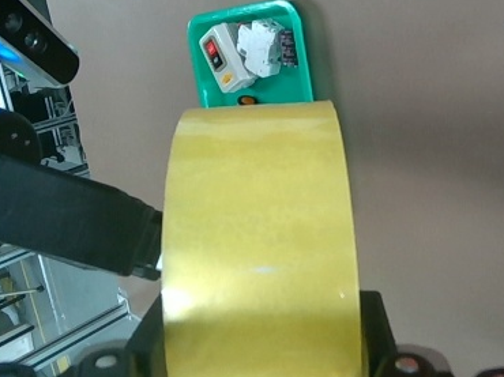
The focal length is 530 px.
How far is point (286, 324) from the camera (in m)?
0.130
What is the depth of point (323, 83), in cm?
77.5
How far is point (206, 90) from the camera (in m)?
0.915
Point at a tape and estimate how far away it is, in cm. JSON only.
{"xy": [262, 317], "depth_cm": 13.0}
